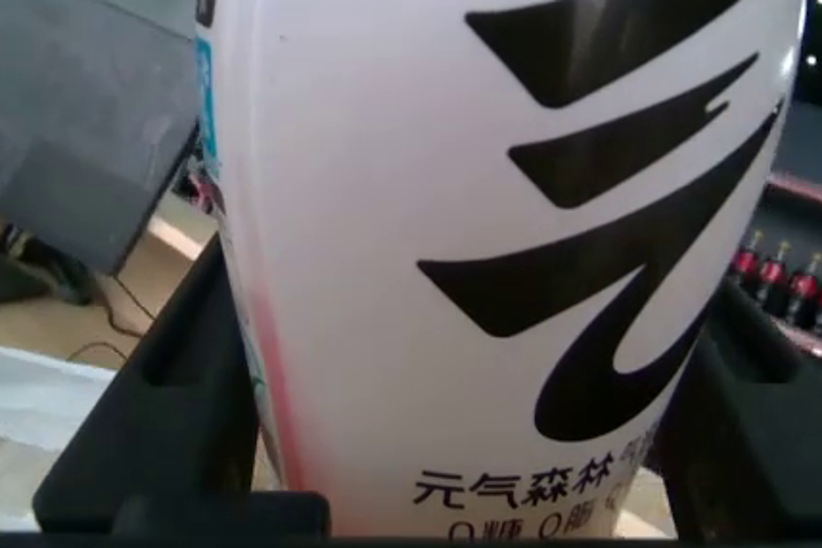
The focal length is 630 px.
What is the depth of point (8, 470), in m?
0.467
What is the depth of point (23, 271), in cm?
83.4
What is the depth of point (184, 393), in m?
0.080
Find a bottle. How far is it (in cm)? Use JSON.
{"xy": [497, 205], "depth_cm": 5.9}
